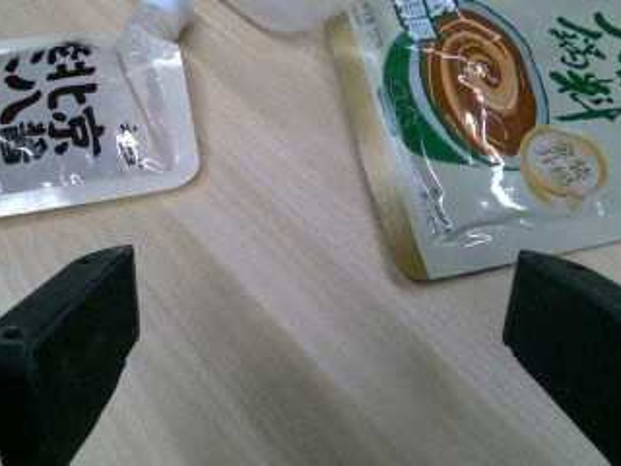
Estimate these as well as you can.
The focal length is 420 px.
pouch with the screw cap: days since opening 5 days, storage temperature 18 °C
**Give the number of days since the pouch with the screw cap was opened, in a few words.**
5 days

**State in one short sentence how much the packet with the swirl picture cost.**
I can't tell its price from the photo.

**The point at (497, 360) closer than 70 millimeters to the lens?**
no

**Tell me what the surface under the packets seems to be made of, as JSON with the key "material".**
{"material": "wood or wood-look laminate"}

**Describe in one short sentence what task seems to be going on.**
A gripper with open jaws seems to be about to pick up a packet from the table.

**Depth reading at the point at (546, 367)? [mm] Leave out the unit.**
84

